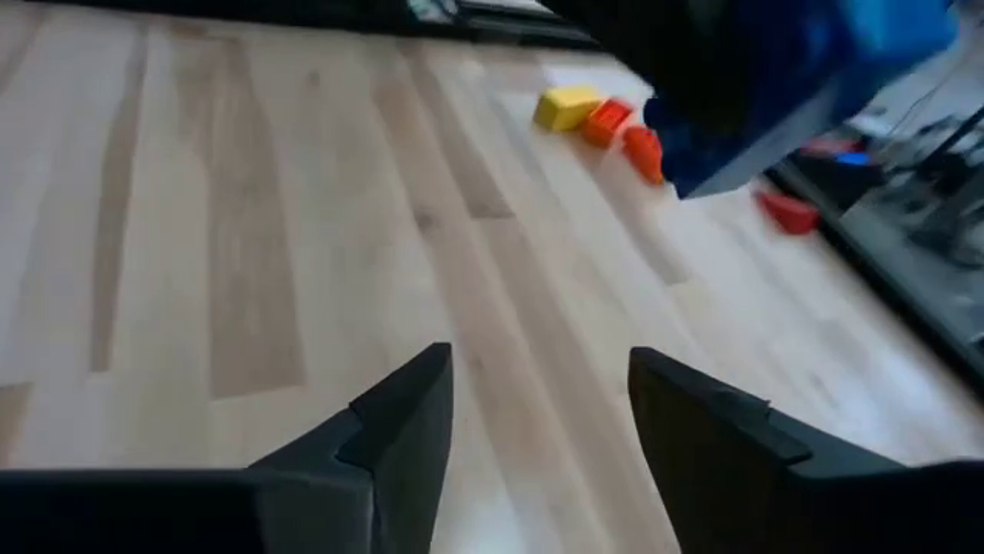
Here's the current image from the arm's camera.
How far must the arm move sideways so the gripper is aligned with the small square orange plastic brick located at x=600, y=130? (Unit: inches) Right by 3.4 inches
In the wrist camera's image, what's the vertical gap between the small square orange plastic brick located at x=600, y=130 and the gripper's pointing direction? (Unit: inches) Up by 0.7 inches
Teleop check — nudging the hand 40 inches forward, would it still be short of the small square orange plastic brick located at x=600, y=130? Nope
